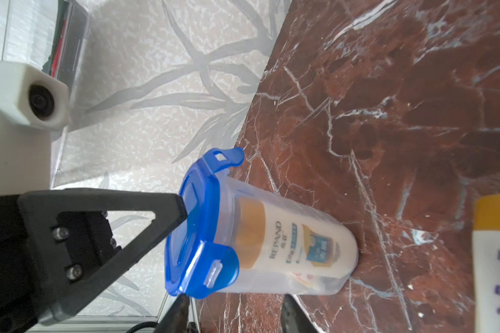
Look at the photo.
Measured at the fingertips, my distance to the plastic container seen at x=252, y=242 is 3.7 cm.
The arm's lateral step to align the jaws with the blue lid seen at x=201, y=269 is 1.7 cm to the left.
The blue lid appears at a camera distance of 11.2 cm.
